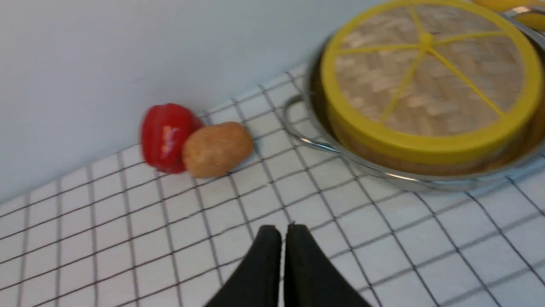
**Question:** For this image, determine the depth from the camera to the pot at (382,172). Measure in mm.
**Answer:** From the lens, the pot at (382,172) is about 366 millimetres away.

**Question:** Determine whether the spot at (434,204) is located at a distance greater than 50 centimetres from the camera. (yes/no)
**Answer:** No

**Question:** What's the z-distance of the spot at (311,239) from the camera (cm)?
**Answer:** Seen from the camera, the spot at (311,239) lies at a depth of 10.3 centimetres.

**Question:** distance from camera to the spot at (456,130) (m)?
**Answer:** The spot at (456,130) lies at roughly 0.341 metres from the camera.

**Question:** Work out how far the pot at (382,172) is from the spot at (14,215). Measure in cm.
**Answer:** Going straight from the pot at (382,172) to the spot at (14,215) covers 49.2 centimetres.

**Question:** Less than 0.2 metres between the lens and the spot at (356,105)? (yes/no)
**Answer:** No

